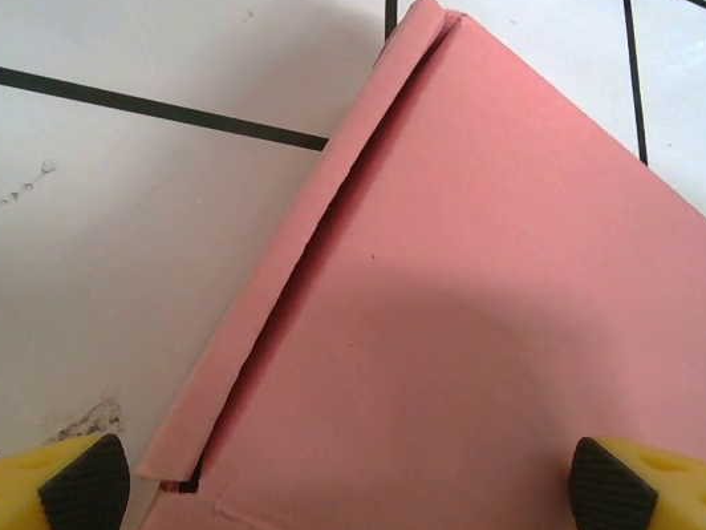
depth of pixel (296, 134) (cm): 13.3
distance between pixel (296, 134) and pixel (141, 85) (cm): 3.8
measured depth of pixel (136, 144) (cm): 11.6
straight-line distance pixel (15, 488) to pixel (589, 480) (cm): 8.8
